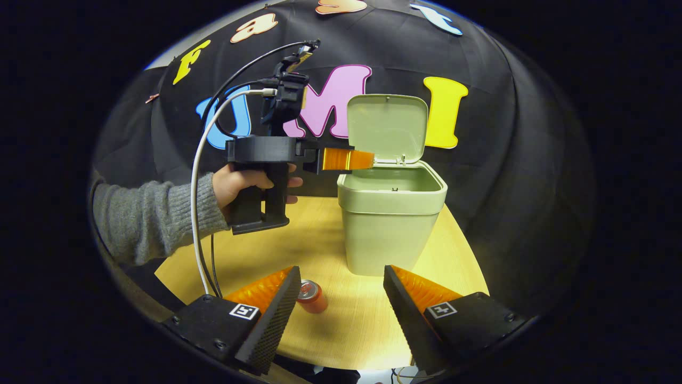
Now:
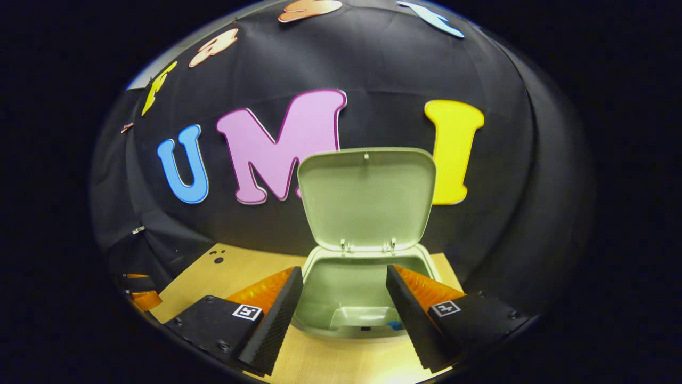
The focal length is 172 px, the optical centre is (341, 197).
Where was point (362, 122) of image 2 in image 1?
[381, 87]
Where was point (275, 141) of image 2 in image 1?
[318, 94]
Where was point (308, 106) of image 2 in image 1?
[344, 74]
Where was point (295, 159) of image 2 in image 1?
[332, 106]
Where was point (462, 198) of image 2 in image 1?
[454, 145]
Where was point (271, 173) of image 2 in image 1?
[312, 117]
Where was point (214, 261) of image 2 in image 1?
hidden
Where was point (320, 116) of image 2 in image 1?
[353, 80]
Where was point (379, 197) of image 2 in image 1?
[393, 123]
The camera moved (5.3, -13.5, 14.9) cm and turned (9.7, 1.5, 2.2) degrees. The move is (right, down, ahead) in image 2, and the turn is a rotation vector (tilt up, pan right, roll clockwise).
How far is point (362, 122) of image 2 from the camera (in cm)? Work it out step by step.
Same point in image 1: (381, 87)
Lens distortion: too large to triangulate
Depth ≈ 31.9 cm
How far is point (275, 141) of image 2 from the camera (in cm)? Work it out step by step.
Same point in image 1: (318, 94)
Lens distortion: too large to triangulate
Depth ≈ 35.2 cm
